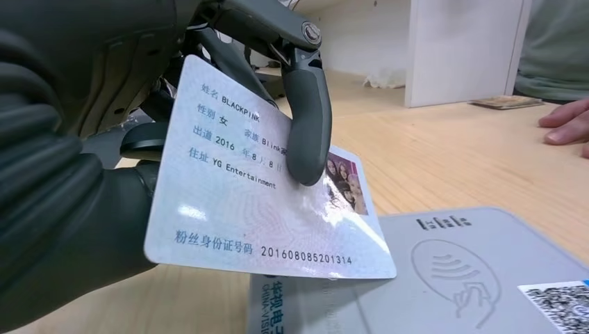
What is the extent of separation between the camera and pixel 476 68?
0.45 m

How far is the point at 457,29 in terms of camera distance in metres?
0.41

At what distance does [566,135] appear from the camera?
27.7 cm

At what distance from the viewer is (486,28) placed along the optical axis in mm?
425

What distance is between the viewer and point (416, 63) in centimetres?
42.1

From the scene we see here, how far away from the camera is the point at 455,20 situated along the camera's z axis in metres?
0.41

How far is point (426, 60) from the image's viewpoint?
0.42 metres

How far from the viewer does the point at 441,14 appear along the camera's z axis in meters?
0.40
